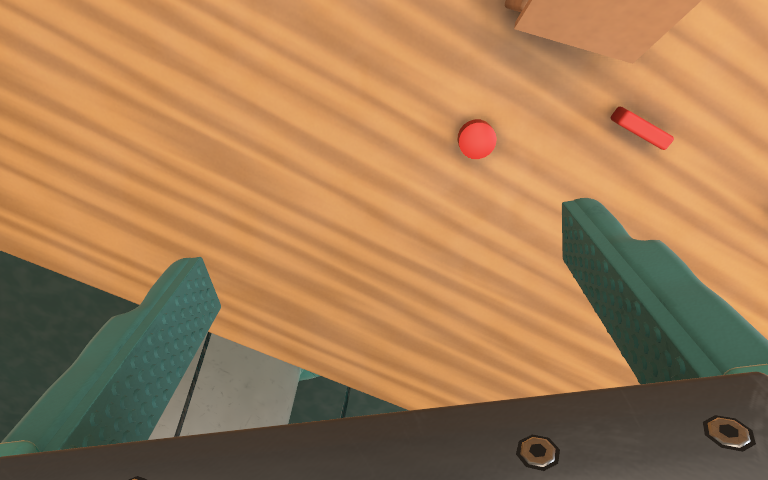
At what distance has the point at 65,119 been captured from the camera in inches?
11.51

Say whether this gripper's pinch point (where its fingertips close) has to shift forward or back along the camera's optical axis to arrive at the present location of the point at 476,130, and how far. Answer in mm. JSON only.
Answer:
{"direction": "forward", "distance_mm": 128}

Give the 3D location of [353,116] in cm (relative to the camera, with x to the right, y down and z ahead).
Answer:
(-1.8, -7.3, 28.8)

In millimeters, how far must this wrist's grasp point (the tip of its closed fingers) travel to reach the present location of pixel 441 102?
160

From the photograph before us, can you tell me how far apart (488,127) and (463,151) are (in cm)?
2.0

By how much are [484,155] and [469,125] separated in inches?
0.81

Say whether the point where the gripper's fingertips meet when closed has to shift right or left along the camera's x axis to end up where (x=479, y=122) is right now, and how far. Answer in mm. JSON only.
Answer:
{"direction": "right", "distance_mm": 56}

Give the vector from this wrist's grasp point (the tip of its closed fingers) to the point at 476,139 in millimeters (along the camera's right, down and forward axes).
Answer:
(55, -64, 130)

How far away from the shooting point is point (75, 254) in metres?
0.336

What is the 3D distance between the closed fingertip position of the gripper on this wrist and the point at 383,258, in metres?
0.180

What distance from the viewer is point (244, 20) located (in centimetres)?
26.5

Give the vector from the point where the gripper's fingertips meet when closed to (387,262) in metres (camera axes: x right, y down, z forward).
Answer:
(0.003, 0.010, 0.181)

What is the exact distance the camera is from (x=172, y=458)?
0.064 m

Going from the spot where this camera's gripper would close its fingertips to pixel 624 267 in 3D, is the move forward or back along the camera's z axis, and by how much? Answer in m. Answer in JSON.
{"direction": "back", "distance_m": 0.045}

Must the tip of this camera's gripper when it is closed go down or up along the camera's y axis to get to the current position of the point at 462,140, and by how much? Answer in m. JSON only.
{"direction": "up", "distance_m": 0.064}

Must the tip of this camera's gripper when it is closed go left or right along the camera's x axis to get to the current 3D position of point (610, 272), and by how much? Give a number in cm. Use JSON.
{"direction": "right", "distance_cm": 5.3}

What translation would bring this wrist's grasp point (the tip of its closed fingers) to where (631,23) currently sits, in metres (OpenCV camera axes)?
(0.108, -0.099, 0.056)

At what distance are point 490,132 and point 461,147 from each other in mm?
18

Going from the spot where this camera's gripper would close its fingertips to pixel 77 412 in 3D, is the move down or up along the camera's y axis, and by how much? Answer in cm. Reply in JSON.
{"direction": "down", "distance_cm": 2.9}

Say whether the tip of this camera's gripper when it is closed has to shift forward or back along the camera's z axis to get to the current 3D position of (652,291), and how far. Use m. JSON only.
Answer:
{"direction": "back", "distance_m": 0.054}
